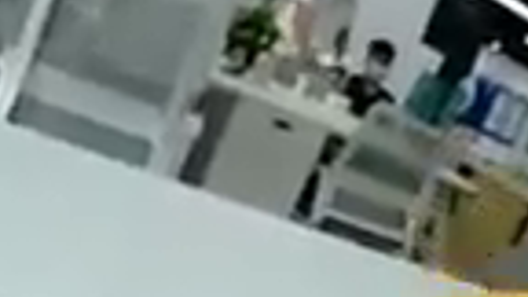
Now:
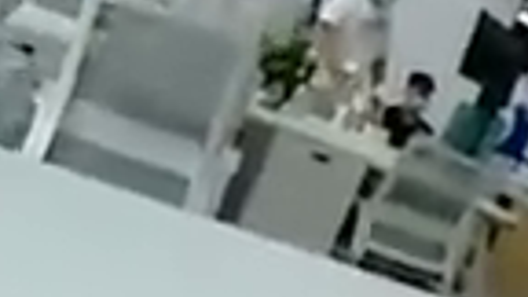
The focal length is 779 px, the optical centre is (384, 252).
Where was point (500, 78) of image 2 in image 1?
[462, 49]
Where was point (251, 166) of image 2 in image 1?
[212, 132]
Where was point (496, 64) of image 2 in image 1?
[458, 34]
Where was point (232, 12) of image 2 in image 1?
out of view
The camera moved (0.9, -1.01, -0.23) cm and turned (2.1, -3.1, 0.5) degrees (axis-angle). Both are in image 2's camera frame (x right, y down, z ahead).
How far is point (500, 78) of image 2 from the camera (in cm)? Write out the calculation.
Same point in image 1: (462, 49)
Lens distortion: too large to triangulate
Depth ~ 415.9 cm
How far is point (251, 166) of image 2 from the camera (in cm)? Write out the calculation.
Same point in image 1: (212, 132)
Lens distortion: small
Without the rotation = (212, 132) rotated by (-2.1, 3.1, -0.5) degrees = (256, 163)
Disparity in x = 256 - 251 = 5 px, too small to triangulate
Depth ~ 291.8 cm
